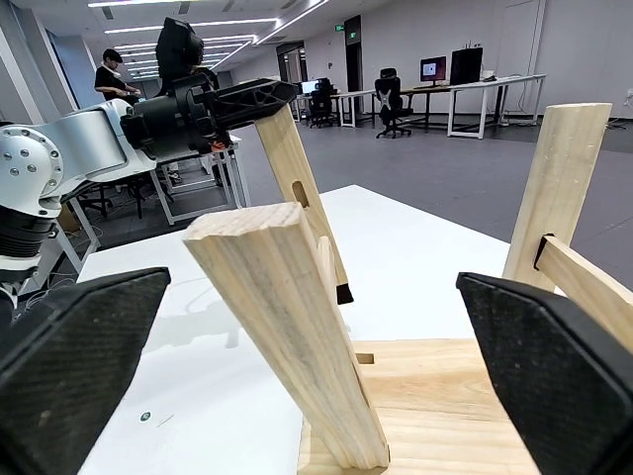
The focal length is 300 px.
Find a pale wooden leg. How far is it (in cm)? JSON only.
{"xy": [564, 185], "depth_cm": 20.0}
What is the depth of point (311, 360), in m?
0.13
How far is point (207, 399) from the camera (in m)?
0.31
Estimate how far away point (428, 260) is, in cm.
48.0
